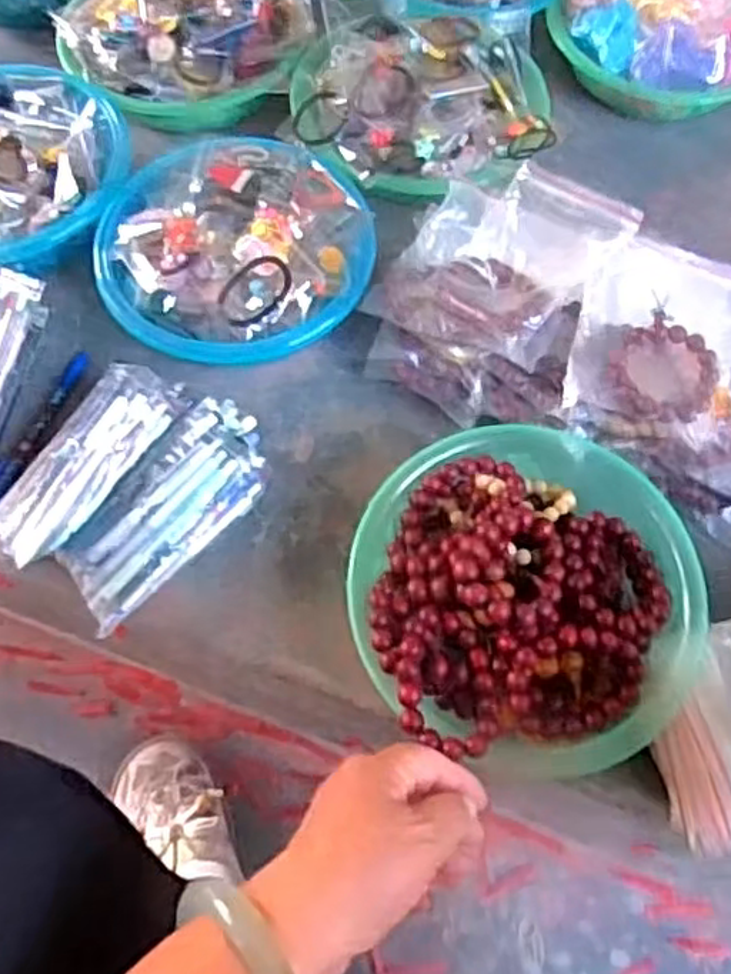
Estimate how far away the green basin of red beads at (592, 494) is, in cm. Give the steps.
Edges: (346, 601), (709, 601)
Actual span ~ 25.5 cm
Span in pixels = 709 - 346 = 363 px
Focal length ~ 890 px
Depth = focal length * actual span / span in pixels = 890 * 25.5 / 363 = 62.5 cm
